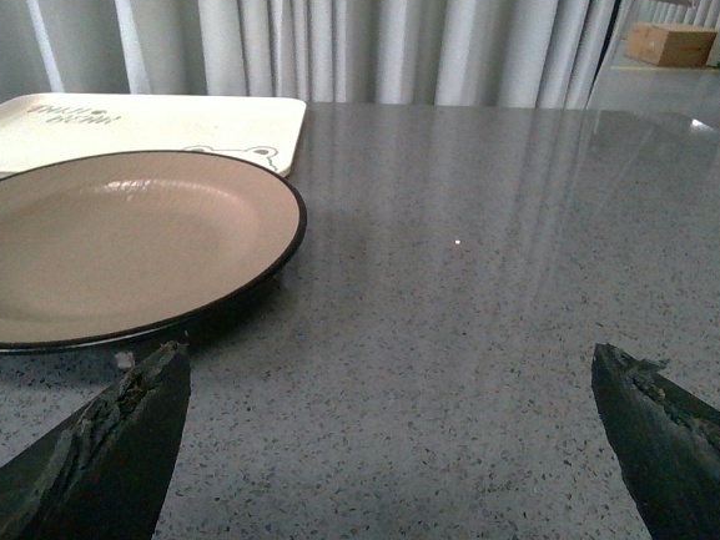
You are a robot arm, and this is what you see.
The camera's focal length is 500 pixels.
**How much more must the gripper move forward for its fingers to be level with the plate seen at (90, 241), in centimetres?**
20.4 centimetres

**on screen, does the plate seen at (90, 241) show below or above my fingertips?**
above

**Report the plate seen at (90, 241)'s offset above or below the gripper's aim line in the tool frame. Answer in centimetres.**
down 8.8 centimetres

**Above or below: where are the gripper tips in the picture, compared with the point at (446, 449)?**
above

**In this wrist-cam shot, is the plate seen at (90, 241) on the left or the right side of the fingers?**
left

